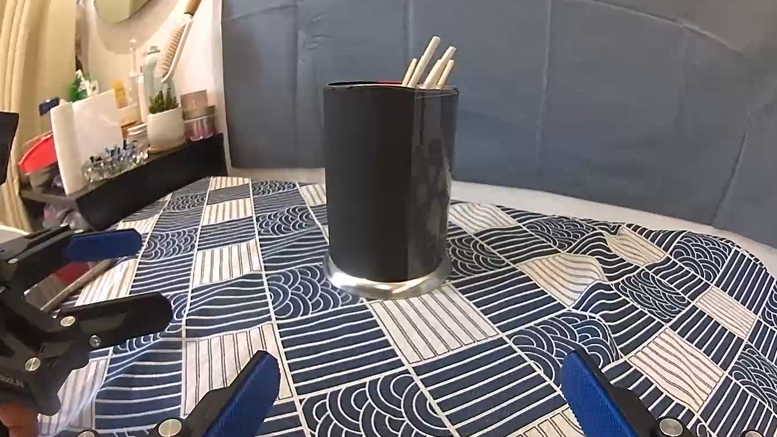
[request] A cursor meant for the dark holder cup at (389, 137) was placed on the small plant at (161, 103) by mistake. Which direction, as seen in this photo, corrects it: right or left?
[reply] Right.
[request] From the camera's view, which side of the small plant at (161, 103) should you push, right or left, to slide it away from the dark holder cup at (389, 137)?
[reply] Right.
